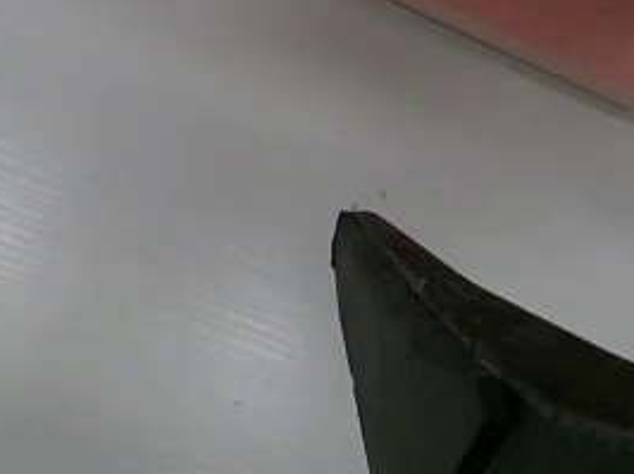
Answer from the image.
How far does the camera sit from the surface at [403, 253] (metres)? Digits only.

0.123

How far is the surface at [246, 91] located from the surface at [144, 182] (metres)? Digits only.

0.064

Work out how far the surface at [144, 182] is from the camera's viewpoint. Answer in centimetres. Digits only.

40.3

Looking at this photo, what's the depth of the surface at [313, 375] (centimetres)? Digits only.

42.5

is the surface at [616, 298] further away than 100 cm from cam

No.

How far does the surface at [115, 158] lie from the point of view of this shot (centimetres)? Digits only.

39.9

